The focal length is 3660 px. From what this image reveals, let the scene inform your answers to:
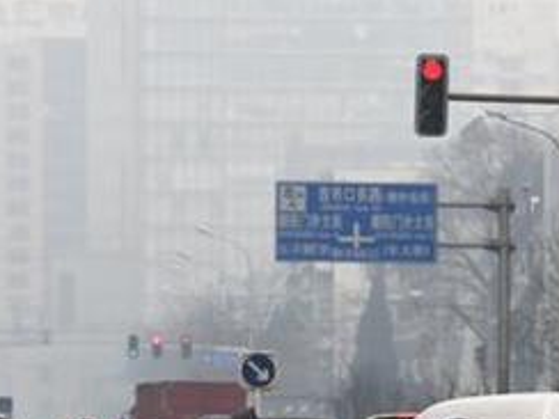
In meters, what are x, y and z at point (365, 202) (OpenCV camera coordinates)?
(1.71, -0.14, 73.00)

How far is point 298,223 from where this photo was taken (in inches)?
2857

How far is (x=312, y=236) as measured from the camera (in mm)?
72812

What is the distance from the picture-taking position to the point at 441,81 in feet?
127

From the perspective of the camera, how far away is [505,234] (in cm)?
6703

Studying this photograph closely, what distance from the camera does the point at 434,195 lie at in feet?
238

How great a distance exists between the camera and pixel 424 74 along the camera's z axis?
127ft

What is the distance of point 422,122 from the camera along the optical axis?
130 ft

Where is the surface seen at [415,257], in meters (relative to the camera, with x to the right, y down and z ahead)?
(2.68, 0.94, 71.91)

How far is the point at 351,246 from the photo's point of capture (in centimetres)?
7293

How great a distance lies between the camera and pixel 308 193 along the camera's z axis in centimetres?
7214
